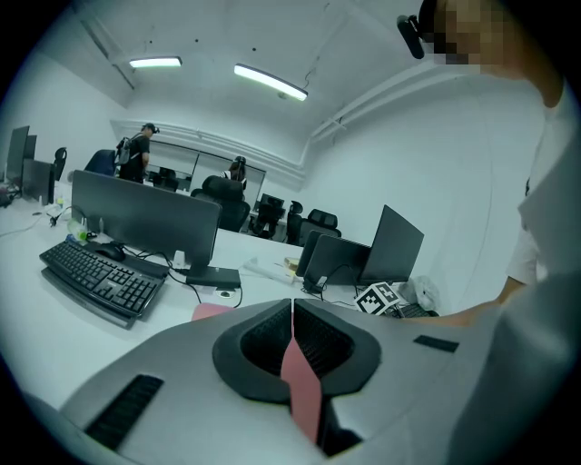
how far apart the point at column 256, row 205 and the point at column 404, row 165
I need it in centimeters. 311.4 cm.
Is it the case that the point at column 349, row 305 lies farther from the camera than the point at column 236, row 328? Yes.
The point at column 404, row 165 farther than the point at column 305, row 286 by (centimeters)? 62.4 cm.
